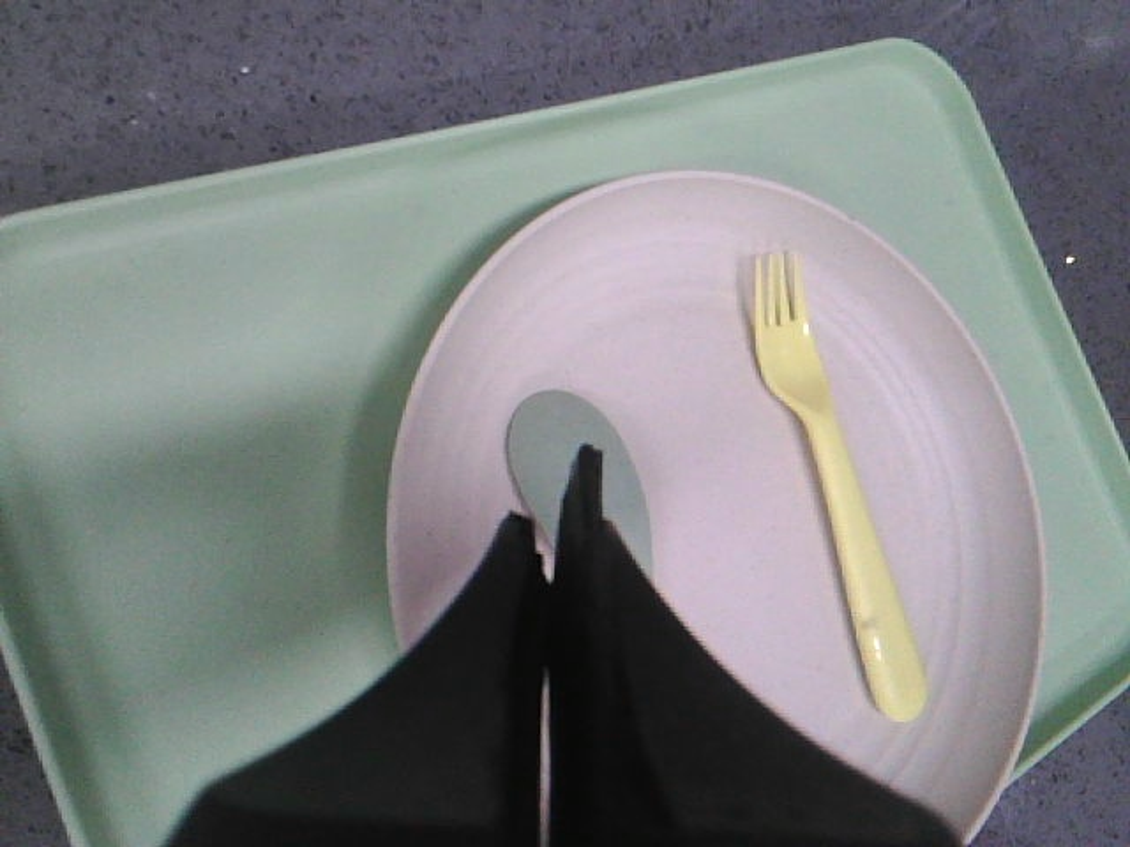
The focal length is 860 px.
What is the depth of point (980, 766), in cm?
28.0
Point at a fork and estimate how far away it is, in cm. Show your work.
Position in the image: (790, 362)
Opposite edges: (761, 255), (903, 721)
Size in the image = sqrt((903 - 761)**2 + (721 - 255)**2) = 487 px
Physical size ~ 16.3 cm
Depth = focal length * physical size / size in the image = 860 * 16.3 / 487 = 28.8 cm
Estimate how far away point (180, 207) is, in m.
0.236
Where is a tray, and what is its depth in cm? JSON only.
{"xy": [214, 336], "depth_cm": 23.8}
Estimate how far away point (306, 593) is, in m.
0.232
